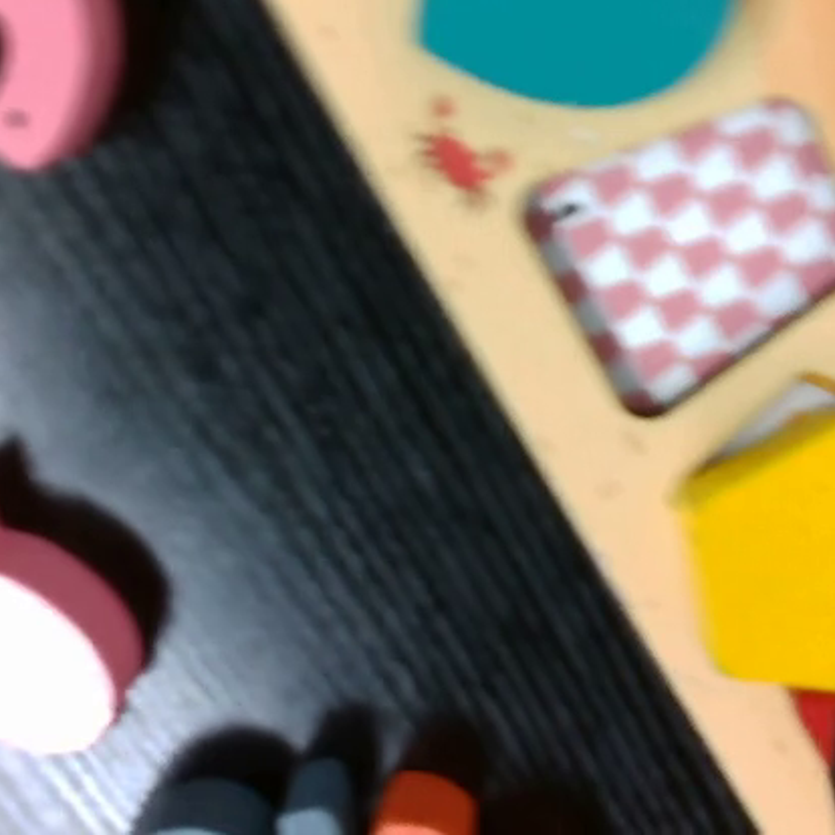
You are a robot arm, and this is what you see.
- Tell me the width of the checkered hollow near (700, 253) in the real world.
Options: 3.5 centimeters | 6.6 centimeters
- 3.5 centimeters
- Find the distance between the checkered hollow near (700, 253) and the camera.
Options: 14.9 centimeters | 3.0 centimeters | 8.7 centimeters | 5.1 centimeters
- 14.9 centimeters
